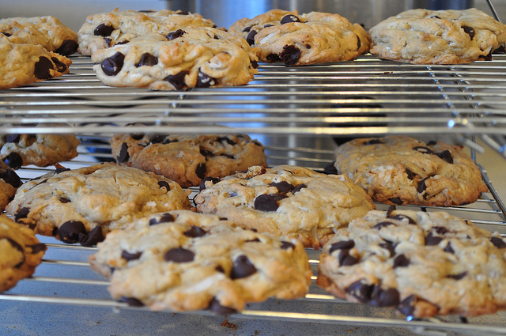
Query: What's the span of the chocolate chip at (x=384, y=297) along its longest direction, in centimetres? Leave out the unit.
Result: 1.1
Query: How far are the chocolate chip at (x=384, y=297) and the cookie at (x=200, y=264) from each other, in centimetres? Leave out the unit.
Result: 7.1
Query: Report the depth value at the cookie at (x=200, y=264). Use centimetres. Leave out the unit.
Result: 23.3
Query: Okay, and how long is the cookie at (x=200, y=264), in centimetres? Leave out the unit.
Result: 8.5
